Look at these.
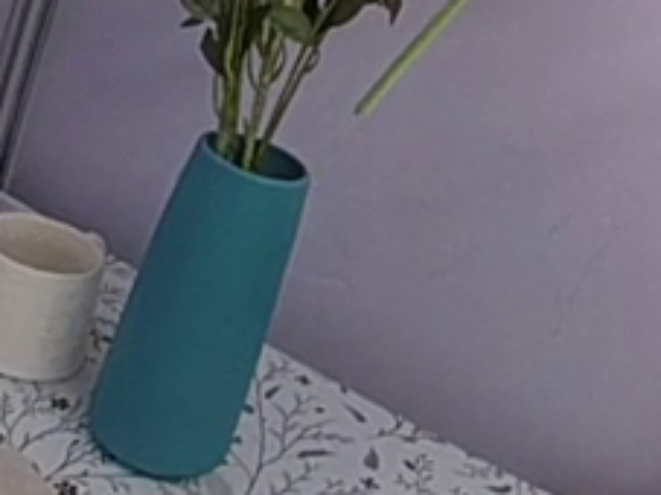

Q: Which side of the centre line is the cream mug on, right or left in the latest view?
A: Left.
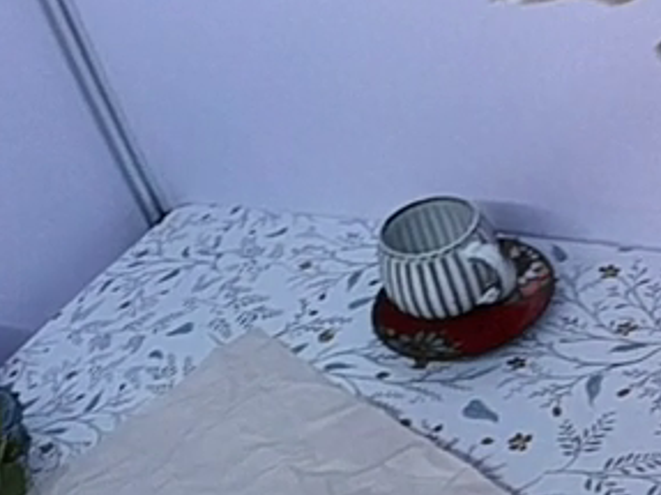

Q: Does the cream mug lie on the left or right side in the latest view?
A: Right.
